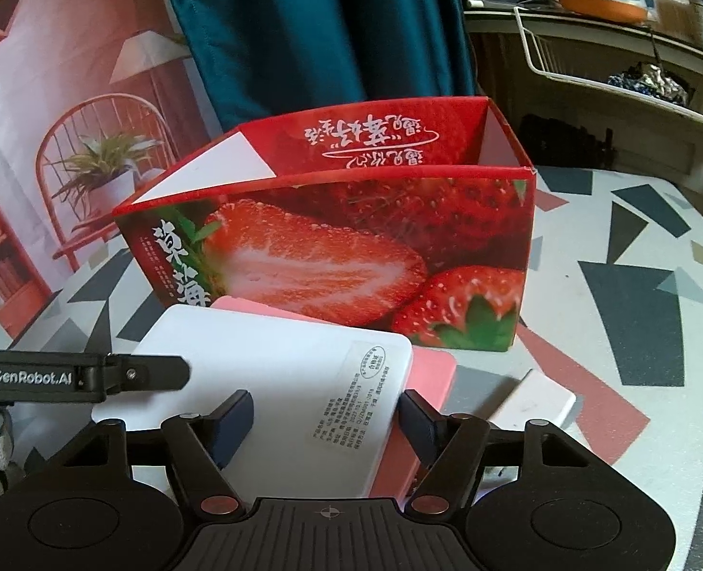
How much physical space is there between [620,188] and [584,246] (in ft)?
0.678

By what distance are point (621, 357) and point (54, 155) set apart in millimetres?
1148

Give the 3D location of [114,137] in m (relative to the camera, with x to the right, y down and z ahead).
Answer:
(-0.632, -0.424, 0.763)

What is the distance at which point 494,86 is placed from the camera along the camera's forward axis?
80.7 cm

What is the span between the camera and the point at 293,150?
40.9 centimetres

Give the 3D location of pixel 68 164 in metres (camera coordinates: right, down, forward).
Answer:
(-0.742, -0.348, 0.698)

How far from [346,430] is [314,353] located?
1.58 inches

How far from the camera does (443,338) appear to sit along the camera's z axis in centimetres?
23.5

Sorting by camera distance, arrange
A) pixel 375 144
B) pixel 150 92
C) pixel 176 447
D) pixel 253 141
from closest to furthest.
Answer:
pixel 176 447 < pixel 375 144 < pixel 253 141 < pixel 150 92

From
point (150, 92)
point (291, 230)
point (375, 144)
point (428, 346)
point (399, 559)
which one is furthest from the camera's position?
point (150, 92)

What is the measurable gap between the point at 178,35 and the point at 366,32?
0.697m

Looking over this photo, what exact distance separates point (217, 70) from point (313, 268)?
1.496ft

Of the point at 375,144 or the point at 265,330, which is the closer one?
the point at 265,330

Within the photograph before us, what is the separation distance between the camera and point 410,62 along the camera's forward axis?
448 mm

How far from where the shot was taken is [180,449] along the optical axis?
69 millimetres

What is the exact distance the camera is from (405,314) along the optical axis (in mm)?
229

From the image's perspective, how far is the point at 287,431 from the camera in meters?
0.135

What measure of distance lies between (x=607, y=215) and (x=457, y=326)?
0.953ft

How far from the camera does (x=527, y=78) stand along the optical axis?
792 mm

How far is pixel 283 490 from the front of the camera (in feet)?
0.386

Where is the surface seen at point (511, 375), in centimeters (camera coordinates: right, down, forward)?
(10.6, 5.7, 21.2)

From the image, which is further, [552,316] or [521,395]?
[552,316]

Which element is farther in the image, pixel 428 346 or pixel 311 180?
pixel 428 346
